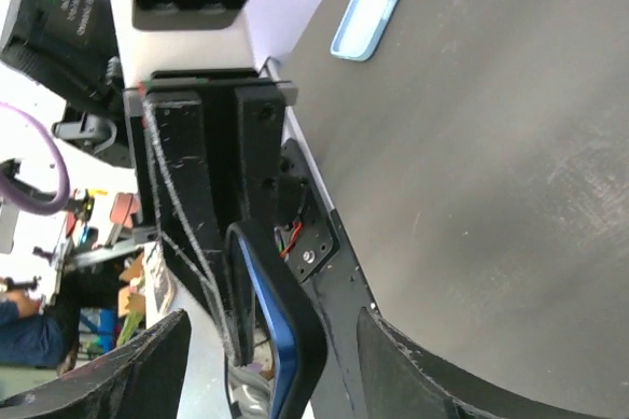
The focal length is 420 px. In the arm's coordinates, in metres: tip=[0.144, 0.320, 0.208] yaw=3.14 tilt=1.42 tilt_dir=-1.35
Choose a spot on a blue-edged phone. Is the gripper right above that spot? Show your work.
Blue-edged phone: pixel (360, 32)
Where the gripper would land: (273, 319)
Error right in the image ~ -0.094 m (measured parallel to the ground, though from here the point appears right of the landing spot)
Error up in the image ~ 0.389 m
Image right, in the arm's axes = (cos(yaw), sin(yaw)) = (cos(3.14), sin(3.14)) = (-1.000, 0.002)
Image up, in the arm's axes = (-sin(yaw), cos(yaw)) = (-0.002, -1.000)
Move = error right * image right + error up * image up = -0.094 * (-1.000, 0.002) + 0.389 * (-0.002, -1.000) = (0.093, -0.389) m
Target = tip + move = (0.144, 0.320) + (0.093, -0.389) = (0.237, -0.069) m
Distance to move = sqrt(0.093**2 + (-0.389)**2) = 0.400 m
Lined up (within 0.02 m)? 0.400 >= 0.02, so no
